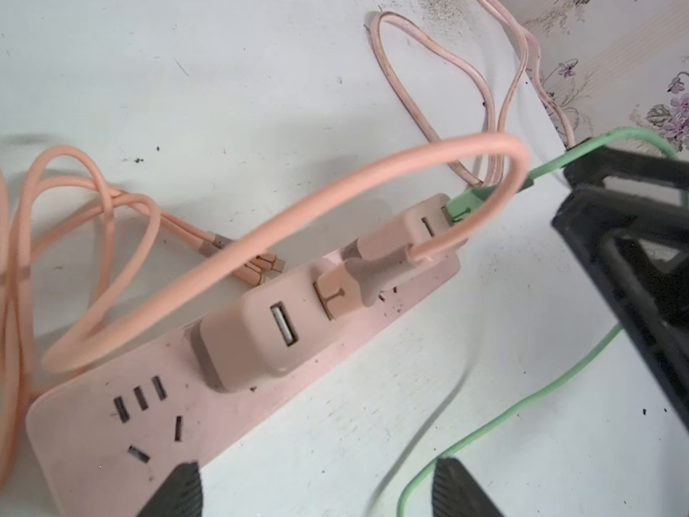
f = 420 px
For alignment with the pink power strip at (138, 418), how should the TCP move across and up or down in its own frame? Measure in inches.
2.4 in to the left and 0.9 in down
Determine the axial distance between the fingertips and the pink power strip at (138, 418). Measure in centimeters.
3.7 cm
